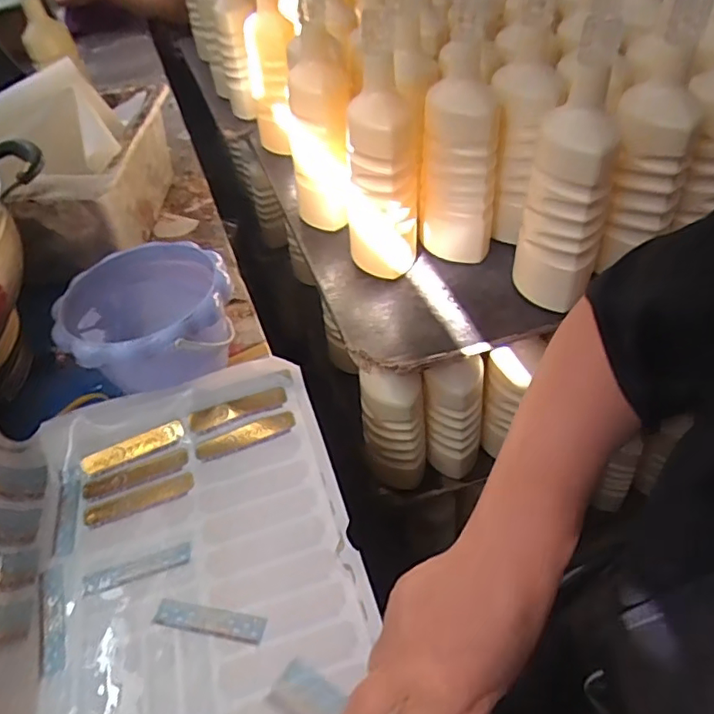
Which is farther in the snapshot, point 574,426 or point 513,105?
point 513,105

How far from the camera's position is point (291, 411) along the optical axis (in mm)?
535

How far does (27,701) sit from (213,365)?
30.9cm

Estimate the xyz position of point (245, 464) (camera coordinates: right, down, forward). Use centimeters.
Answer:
(-10.0, 9.6, 51.0)

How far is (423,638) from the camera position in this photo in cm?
32.4

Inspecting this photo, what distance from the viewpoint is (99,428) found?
517mm

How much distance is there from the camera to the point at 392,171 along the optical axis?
543 millimetres

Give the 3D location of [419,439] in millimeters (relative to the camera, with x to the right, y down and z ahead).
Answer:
(74, 98, 682)

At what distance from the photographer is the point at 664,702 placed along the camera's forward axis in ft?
0.763

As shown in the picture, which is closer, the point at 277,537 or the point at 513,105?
the point at 277,537

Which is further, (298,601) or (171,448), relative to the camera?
(171,448)

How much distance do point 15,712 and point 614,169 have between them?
619 mm

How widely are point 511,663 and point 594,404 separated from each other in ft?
0.522

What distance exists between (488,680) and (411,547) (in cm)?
58.2

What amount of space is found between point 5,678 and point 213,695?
15.4 cm

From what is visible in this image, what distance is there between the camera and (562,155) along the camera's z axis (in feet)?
1.521

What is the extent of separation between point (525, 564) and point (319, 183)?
497 millimetres

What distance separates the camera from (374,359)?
558 mm

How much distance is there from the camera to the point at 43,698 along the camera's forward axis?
39.1 centimetres

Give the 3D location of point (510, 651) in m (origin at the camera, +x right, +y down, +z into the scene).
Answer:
(0.086, 0.165, 0.320)

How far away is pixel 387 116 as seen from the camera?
20.27 inches

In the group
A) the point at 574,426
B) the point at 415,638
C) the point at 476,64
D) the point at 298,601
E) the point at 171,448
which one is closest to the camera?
the point at 415,638

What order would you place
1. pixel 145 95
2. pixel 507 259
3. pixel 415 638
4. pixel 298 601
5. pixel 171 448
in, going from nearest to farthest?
pixel 415 638, pixel 298 601, pixel 171 448, pixel 507 259, pixel 145 95
